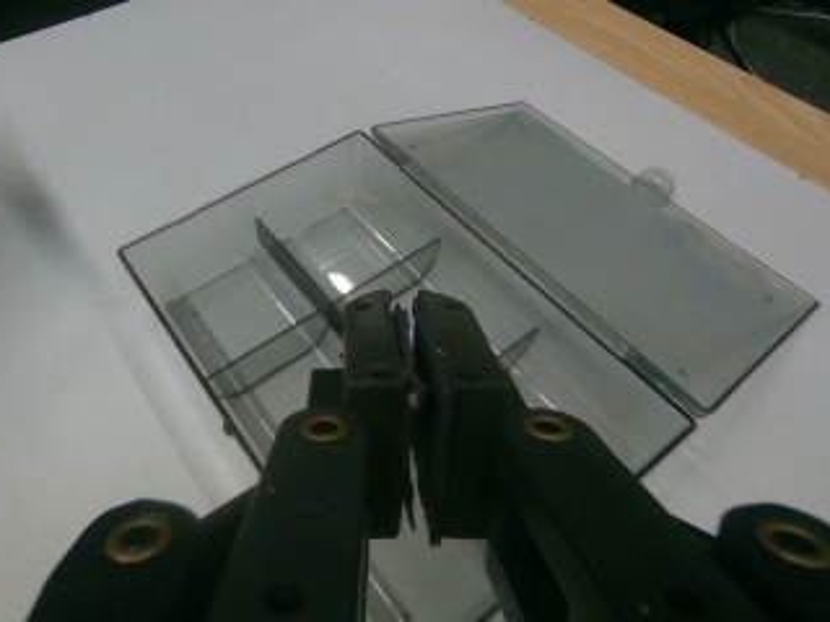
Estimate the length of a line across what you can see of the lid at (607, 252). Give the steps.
Physical size ≈ 21.1 cm
Opposite edges: (422, 120), (759, 361)
Apparent size = sqrt((759 - 422)^2 + (361 - 120)^2) = 414 px
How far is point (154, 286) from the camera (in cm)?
24.8
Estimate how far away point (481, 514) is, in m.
0.078
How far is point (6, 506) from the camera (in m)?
0.213
